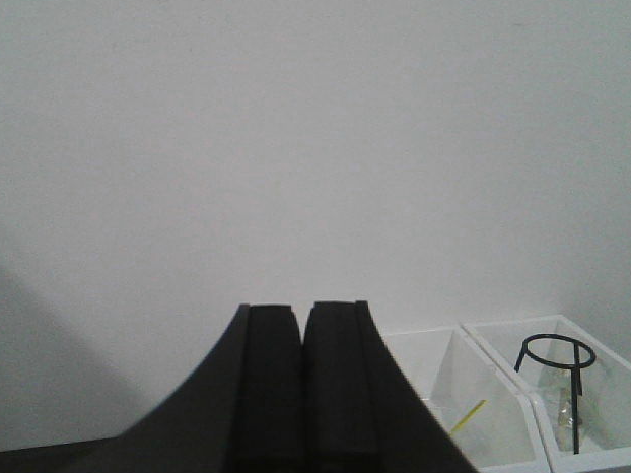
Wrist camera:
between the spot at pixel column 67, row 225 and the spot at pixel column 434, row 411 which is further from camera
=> the spot at pixel column 434, row 411
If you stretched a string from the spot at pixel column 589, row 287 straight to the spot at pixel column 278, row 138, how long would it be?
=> 52.1 cm
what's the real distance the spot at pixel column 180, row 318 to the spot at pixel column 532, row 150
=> 53.6 cm
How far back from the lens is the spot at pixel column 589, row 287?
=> 77.3 cm
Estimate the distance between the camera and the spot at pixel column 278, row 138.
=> 63.8 cm
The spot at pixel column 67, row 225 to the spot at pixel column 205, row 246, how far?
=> 17.2 cm
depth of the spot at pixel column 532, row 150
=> 69.8 cm
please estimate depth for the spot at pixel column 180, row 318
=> 68.3 cm
